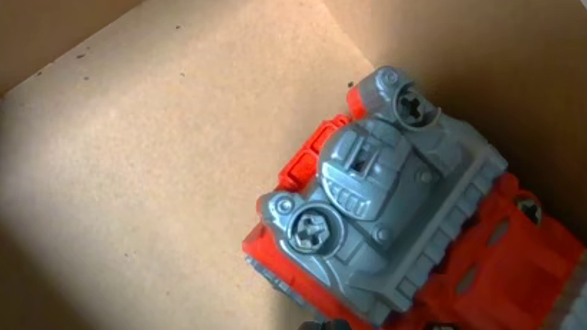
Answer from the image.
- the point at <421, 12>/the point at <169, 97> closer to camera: The point at <421, 12>.
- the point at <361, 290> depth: 104 mm.
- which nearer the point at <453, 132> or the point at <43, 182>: The point at <453, 132>.
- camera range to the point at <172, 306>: 155 mm.
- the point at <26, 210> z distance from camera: 150 mm.
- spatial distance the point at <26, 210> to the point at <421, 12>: 135 mm.
